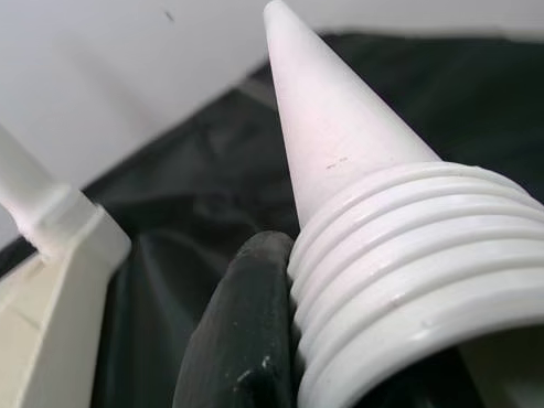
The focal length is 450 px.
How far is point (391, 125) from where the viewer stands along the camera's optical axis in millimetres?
99

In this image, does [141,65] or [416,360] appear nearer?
[416,360]

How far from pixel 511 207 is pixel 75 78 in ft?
1.822

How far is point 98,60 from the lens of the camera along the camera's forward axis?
52.0cm

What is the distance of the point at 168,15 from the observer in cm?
51.2

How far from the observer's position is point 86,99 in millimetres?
534

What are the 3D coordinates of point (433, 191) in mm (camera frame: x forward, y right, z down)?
(63, 23, -2)

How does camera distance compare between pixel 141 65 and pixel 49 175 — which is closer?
pixel 49 175

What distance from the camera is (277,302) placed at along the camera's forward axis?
63 mm

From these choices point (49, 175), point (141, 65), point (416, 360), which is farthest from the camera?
point (141, 65)

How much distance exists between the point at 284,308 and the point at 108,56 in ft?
1.742

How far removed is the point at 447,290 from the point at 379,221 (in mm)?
13

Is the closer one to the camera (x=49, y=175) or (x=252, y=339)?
(x=252, y=339)

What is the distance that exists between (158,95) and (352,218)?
0.518 m

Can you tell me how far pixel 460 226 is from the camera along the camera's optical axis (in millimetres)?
58

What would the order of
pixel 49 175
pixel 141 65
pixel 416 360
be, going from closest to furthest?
pixel 416 360, pixel 49 175, pixel 141 65

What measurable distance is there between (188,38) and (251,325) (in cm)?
51.6

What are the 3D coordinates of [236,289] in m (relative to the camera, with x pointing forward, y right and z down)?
(0.065, -0.005, 0.012)

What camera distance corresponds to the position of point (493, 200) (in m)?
0.062

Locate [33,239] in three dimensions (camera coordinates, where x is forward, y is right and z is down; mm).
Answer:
(309, -167, 25)

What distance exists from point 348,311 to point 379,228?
0.039 ft

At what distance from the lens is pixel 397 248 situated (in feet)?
0.190

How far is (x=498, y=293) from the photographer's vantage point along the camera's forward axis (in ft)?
0.179
